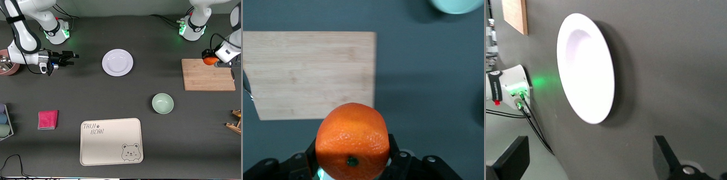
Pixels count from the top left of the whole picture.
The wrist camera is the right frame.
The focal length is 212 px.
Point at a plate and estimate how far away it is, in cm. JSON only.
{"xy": [585, 67], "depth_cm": 45.4}
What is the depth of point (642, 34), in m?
0.31
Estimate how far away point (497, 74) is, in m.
0.86
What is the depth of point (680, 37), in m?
0.26
